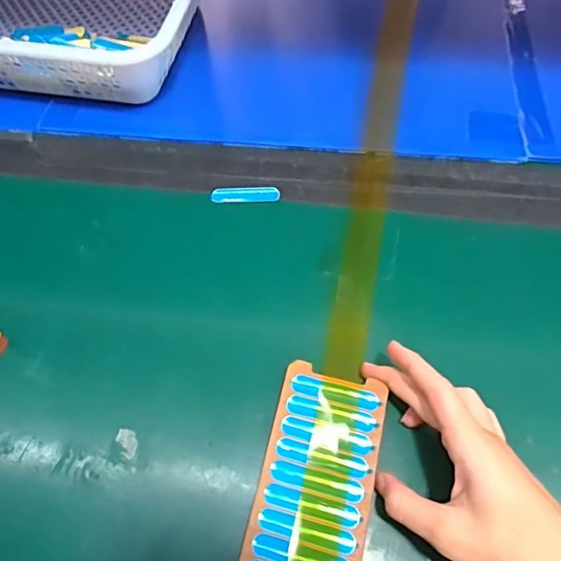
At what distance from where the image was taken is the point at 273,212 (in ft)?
1.599

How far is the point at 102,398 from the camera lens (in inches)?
15.57

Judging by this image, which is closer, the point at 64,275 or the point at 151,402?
the point at 151,402

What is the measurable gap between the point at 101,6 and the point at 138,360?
0.481 metres

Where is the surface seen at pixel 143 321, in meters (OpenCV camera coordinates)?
(-0.116, 0.035, 0.433)

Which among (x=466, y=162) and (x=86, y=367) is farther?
(x=466, y=162)

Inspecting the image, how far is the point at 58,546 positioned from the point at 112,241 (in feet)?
0.812

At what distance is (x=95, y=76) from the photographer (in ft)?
1.677

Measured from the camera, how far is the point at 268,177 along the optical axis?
0.504 metres

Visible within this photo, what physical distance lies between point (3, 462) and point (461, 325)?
1.204 feet

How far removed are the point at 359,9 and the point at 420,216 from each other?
0.297 metres

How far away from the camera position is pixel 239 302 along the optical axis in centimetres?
44.8

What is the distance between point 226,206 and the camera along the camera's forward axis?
1.601 ft

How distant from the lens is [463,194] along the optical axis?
1.616 feet

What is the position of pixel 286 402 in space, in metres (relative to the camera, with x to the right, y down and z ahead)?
(0.002, 0.088, 0.382)

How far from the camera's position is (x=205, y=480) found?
0.366 meters

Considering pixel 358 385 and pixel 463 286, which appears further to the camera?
pixel 463 286

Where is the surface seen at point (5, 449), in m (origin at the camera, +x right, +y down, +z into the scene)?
(-0.205, 0.125, 0.373)

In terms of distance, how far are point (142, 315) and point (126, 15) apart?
413 millimetres

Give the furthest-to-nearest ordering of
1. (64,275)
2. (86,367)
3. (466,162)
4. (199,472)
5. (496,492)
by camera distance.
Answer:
(466,162), (64,275), (86,367), (199,472), (496,492)

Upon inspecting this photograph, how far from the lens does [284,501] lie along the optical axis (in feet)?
1.143

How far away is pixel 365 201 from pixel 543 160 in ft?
0.675

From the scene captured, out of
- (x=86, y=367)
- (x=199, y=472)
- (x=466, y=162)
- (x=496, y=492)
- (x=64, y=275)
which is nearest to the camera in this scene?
(x=496, y=492)
